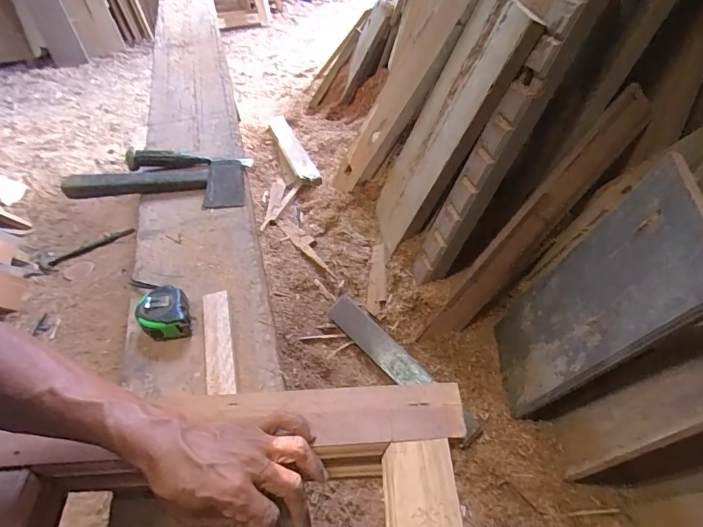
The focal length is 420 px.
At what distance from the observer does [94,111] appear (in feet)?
7.542

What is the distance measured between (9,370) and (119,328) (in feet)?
4.010

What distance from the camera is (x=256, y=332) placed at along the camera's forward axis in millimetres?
635

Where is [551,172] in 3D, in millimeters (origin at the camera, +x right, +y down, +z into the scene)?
(492, -223, 993)

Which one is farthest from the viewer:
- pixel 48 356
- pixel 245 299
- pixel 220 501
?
pixel 245 299

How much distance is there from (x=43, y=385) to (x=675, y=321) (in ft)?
2.512

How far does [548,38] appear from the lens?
81.9 cm

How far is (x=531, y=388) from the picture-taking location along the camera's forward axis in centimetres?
93.0

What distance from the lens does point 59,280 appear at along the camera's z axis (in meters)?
1.624

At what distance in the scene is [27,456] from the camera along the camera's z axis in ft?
1.495

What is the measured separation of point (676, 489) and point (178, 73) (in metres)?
1.549

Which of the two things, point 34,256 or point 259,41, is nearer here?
point 34,256

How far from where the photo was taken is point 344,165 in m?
1.458

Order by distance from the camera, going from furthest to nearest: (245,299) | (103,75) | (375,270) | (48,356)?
(103,75)
(375,270)
(245,299)
(48,356)

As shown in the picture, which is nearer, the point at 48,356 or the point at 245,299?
the point at 48,356

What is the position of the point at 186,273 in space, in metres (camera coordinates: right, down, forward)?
(-0.263, 0.016, 0.718)

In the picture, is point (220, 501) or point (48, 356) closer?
point (220, 501)

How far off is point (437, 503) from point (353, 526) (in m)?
0.631

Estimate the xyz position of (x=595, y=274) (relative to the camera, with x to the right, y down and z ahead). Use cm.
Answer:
(48.8, 2.1, 80.0)

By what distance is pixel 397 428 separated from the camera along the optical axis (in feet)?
1.450

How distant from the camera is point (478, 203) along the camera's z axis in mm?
1040

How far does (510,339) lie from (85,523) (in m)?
1.176

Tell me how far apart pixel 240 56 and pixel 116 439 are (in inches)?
95.58
